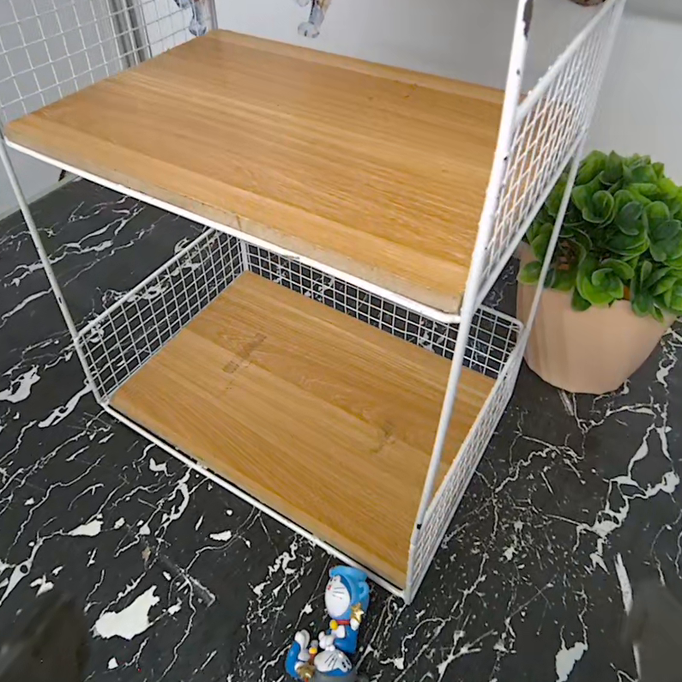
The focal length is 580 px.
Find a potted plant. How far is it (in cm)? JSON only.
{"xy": [637, 249], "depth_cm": 39.3}
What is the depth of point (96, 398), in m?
0.491
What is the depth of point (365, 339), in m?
0.543
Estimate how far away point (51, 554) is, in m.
0.414
